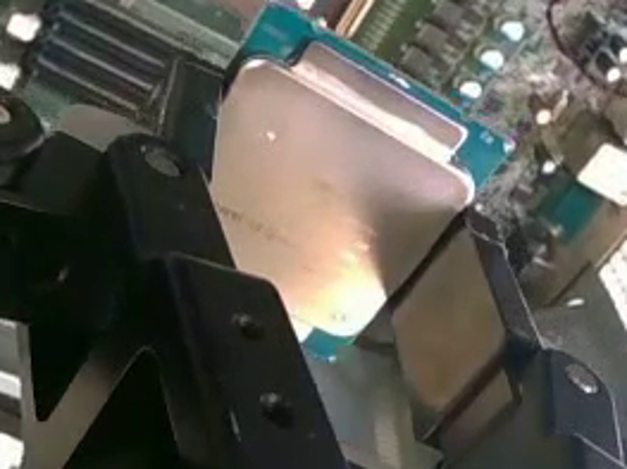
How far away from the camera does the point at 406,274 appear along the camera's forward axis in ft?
0.509

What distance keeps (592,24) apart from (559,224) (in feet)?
0.266

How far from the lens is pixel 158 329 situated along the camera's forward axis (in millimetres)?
87

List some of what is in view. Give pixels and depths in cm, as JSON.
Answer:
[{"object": "cpu", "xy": [337, 196], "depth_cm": 14.1}]

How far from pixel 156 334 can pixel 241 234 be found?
6.3 centimetres

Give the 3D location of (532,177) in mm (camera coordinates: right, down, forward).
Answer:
(86, -23, 372)

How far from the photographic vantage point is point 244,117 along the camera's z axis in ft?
0.449

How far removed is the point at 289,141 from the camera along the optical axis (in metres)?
0.139

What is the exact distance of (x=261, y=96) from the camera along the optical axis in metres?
0.135

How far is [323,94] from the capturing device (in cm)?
13.5

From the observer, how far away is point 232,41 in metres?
0.339

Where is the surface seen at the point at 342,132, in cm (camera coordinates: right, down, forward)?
(0.4, -1.5, 13.6)

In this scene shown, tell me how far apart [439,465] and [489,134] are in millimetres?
50

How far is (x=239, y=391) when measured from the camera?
3.08 inches

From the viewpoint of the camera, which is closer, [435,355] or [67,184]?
[67,184]

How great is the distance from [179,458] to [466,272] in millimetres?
74

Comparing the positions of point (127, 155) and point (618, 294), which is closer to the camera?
point (127, 155)

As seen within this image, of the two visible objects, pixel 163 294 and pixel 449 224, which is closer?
pixel 163 294
